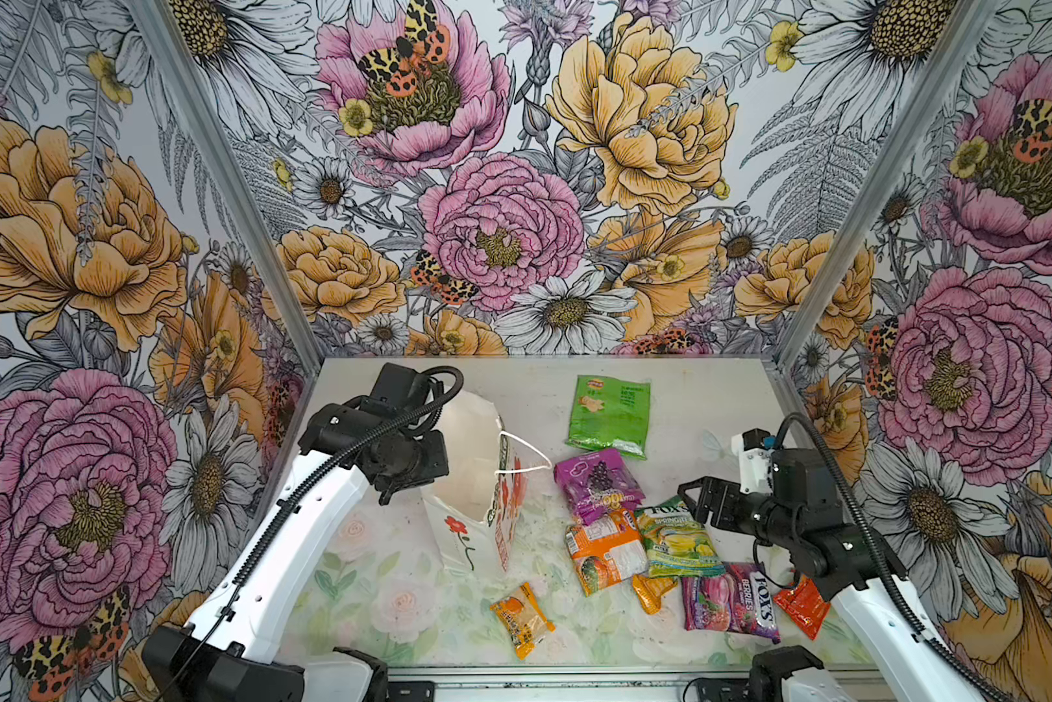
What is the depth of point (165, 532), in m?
0.757
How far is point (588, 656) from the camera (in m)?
0.802
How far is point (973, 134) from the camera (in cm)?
75.0
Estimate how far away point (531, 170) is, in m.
0.916
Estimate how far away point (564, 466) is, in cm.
95.6
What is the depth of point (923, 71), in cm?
79.8
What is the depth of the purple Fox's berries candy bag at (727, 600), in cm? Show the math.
Edges: (681, 600), (773, 600)
Actual span ≈ 15.3 cm
Span in pixels = 773 - 681 = 92 px
Focal length ≈ 490 px
Distance from the camera = focal length * actual span / span in pixels = 490 * 15.3 / 92 = 81.5 cm
